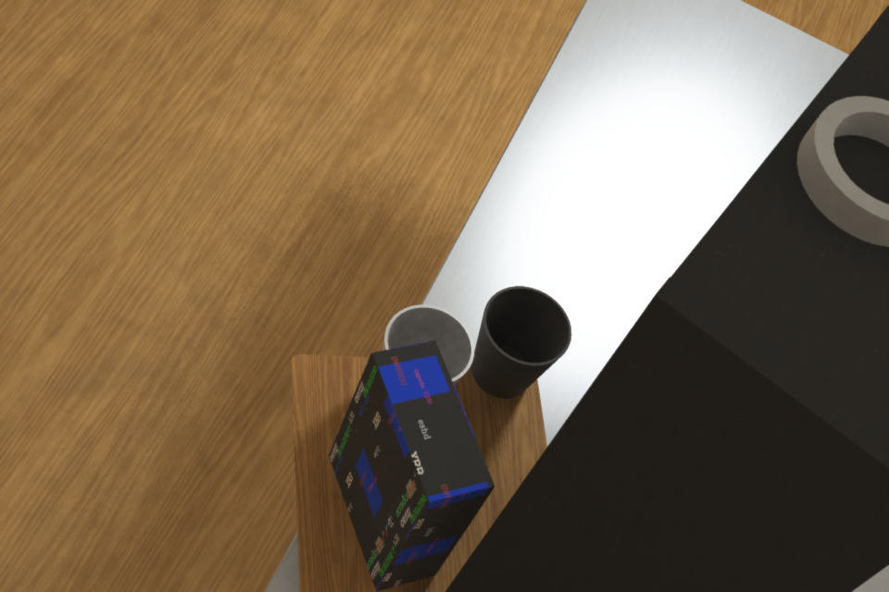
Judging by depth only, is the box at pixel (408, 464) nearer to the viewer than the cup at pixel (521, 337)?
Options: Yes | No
Yes
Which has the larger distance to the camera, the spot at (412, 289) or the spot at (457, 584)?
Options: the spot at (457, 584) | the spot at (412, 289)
the spot at (412, 289)
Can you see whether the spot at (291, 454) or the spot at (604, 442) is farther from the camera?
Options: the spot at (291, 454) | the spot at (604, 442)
the spot at (291, 454)
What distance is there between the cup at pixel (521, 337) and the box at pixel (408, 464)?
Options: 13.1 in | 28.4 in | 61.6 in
13.1 in
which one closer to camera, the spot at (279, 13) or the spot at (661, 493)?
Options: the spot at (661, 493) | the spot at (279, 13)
the spot at (661, 493)
